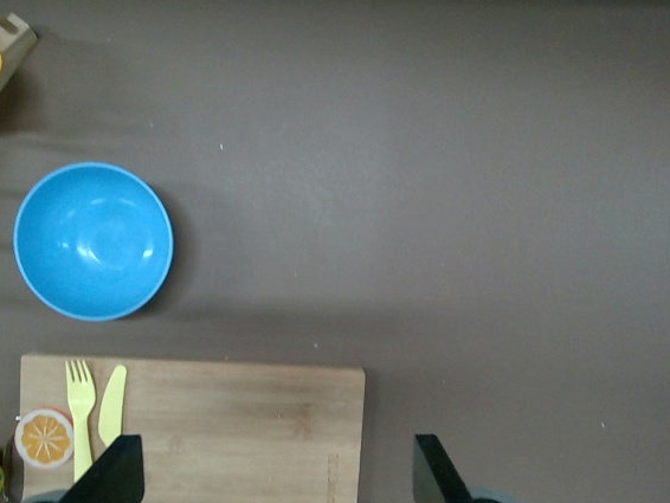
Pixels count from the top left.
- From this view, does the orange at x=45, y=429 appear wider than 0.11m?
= nope
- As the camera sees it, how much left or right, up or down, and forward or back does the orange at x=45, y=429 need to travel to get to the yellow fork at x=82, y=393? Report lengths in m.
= 0.036 to the right, 0.034 up, 0.001 back
